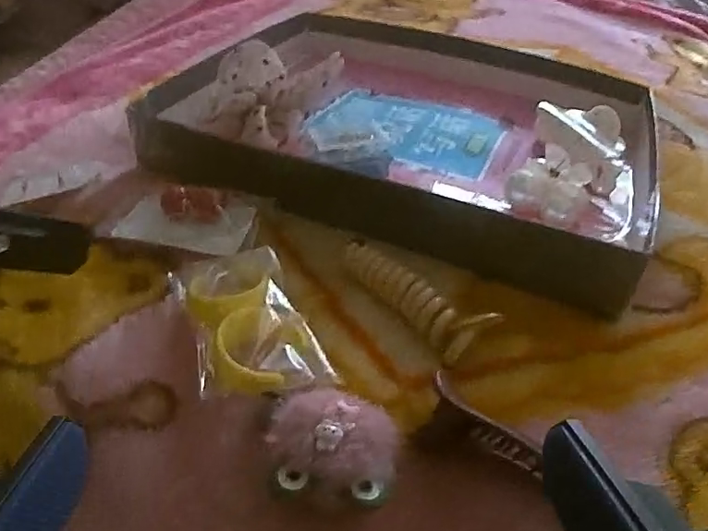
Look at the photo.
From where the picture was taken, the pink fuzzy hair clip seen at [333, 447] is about 164 millimetres away.
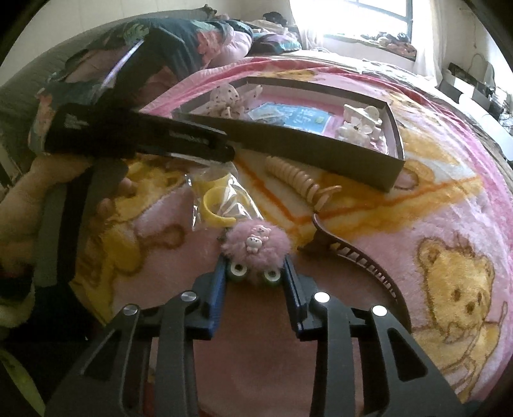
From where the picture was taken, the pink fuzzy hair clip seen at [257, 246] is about 104 millimetres away.
